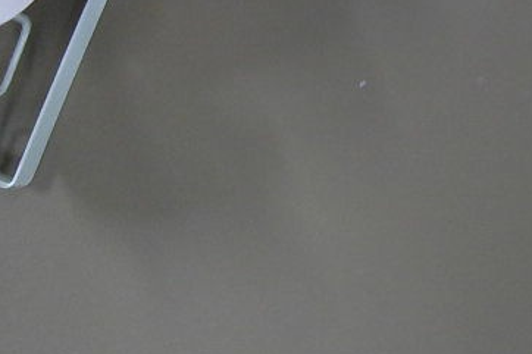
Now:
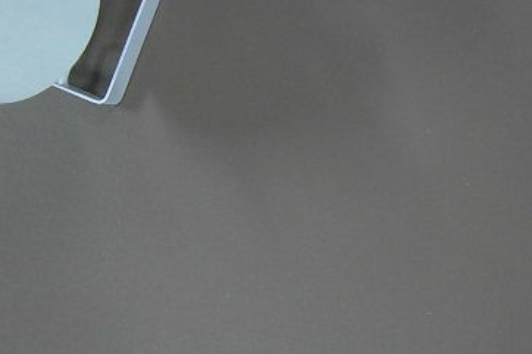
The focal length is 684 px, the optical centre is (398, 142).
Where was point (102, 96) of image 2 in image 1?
[10, 178]
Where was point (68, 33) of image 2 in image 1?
out of view
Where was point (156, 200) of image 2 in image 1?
[62, 283]
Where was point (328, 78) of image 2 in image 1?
[228, 170]
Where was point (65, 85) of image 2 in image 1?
out of view
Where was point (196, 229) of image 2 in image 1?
[99, 313]
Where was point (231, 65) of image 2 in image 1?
[136, 155]
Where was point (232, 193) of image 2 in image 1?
[135, 278]
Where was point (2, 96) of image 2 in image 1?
out of view
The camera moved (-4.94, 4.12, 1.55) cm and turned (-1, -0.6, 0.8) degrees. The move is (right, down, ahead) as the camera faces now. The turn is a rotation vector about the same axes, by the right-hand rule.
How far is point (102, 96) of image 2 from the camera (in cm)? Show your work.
In image 1: (10, 178)
Lens distortion: small
Without the rotation = (10, 178) rotated by (1, 0.6, -0.8) degrees = (20, 171)
Shift in x = 20 - 102 = -82 px
Pixels from centre = 20 - 398 = -378 px
Depth = (focal length × move right - pixels from centre × move ahead) / shift = (684 × (-4.94) - (-378) × 1.55) / (-82) = (-3378.96 - (-585.9)) / (-82) = -2793.06 / (-82) = 34.1 cm
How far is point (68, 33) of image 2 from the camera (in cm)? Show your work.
In image 1: out of view, so can't triangulate
Depth by eye ≈ 25.3 cm
